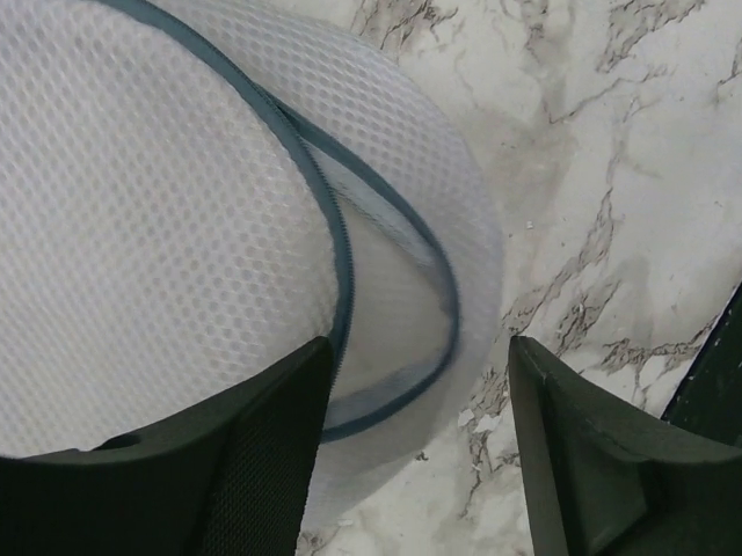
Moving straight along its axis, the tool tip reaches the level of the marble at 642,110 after 11.9 cm.
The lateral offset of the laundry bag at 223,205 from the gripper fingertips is 6.4 cm to the left.
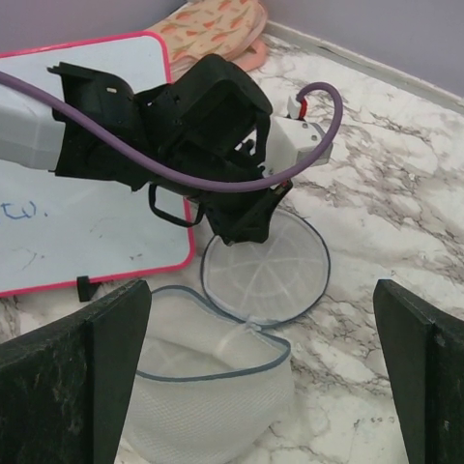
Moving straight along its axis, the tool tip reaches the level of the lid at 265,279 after 20.7 cm.
